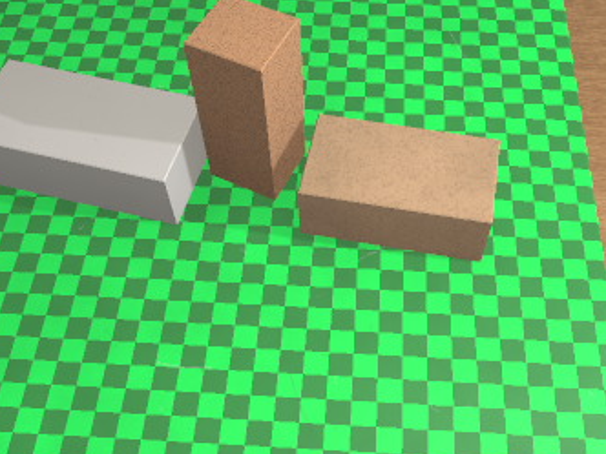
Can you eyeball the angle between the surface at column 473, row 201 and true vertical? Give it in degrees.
90 degrees
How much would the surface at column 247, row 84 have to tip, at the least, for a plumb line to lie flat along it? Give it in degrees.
0 degrees
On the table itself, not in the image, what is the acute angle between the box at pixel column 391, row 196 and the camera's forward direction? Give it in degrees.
75 degrees
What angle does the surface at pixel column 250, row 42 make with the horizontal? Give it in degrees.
0 degrees
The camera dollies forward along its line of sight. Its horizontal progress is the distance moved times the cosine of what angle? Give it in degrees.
57 degrees
